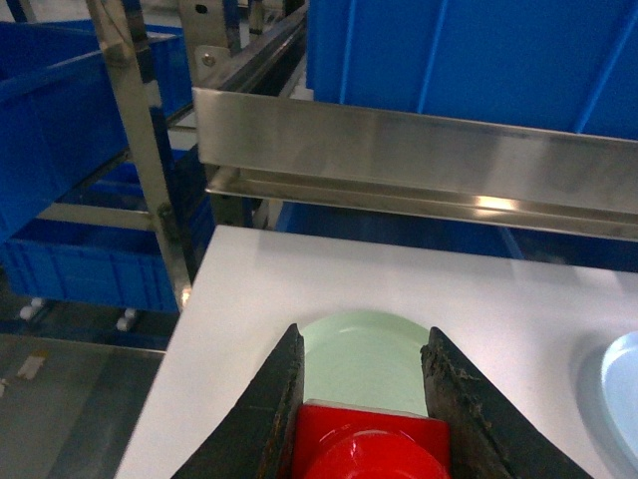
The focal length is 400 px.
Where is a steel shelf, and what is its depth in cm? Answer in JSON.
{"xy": [419, 151], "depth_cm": 35.5}
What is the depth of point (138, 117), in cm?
47.1
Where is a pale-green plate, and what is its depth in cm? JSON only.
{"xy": [364, 369], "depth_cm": 37.4}
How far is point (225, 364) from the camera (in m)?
0.37
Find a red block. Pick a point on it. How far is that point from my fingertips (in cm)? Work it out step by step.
Where the fingertips would meet: pixel (362, 337), depth ≈ 10.1 cm
Red block: pixel (371, 444), depth ≈ 6.9 cm
Ahead = object depth - fingertip depth = 6.9 - 10.1 = -3.2 cm
Right of the fingertips ≈ -0.1 cm
Down from the fingertips ≈ 1.1 cm
Distance = sqrt(ahead^2 + right^2 + down^2) = sqrt((-3.2)^2 + (-0.1)^2 + 1.1^2) = 3.4 cm
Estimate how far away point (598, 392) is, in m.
0.36
